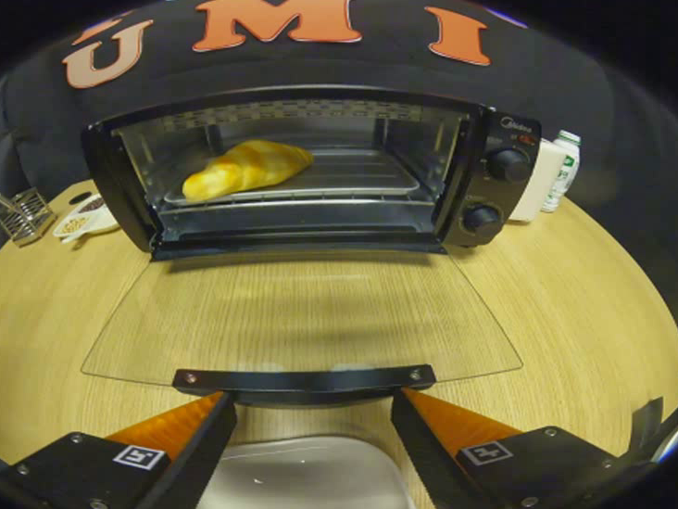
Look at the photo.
* **farther item, the toaster oven at (x=306, y=170) vs the food at (x=247, y=168):** toaster oven
* **the small dish at (x=82, y=222) depth from viewpoint (cm):** 37
* **straight-line distance the spot at (x=124, y=382) to the toaster oven at (x=306, y=170) (cm):** 33
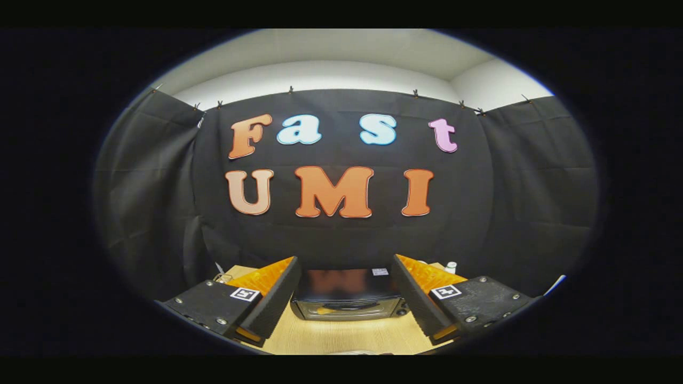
* **farther item, the spot at (x=420, y=191) vs the dark toaster oven at (x=346, y=298):** spot at (x=420, y=191)
* **the spot at (x=244, y=252) depth from viewpoint (cm):** 96
* **straight-line distance the spot at (x=332, y=189) to the dark toaster oven at (x=346, y=298) (cm):** 62
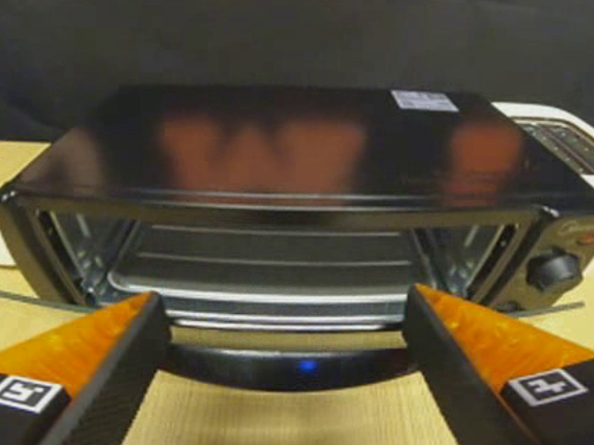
* **farther item, the spot at (x=533, y=412) vs the spot at (x=163, y=442):** spot at (x=163, y=442)
* **the spot at (x=507, y=202) depth from viewpoint (cm):** 26
* **straight-line distance the spot at (x=507, y=202) to the spot at (x=514, y=235) (cm):** 3
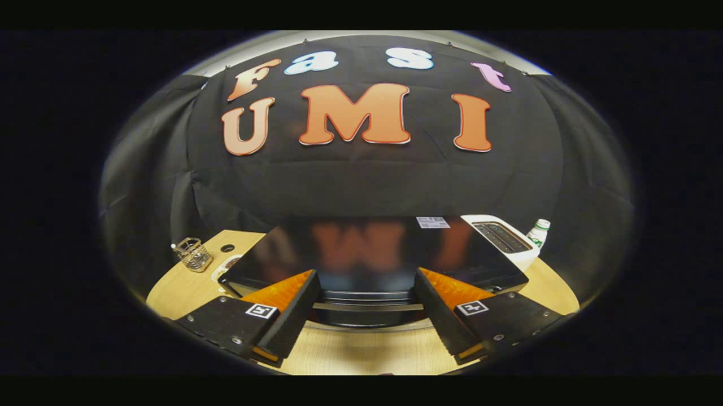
* **farther item, the spot at (x=245, y=198) vs the spot at (x=303, y=96):** spot at (x=245, y=198)
* **the spot at (x=357, y=91) depth from viewpoint (cm):** 56
* **straight-line distance the spot at (x=245, y=198) to the spot at (x=303, y=96) (cm):** 62
